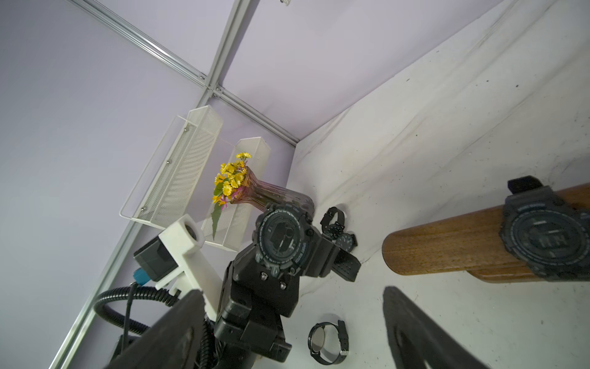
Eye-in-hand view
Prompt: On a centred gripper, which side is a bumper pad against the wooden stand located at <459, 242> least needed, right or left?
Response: Left.

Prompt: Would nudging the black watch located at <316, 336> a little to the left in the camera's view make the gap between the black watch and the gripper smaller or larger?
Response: Smaller.

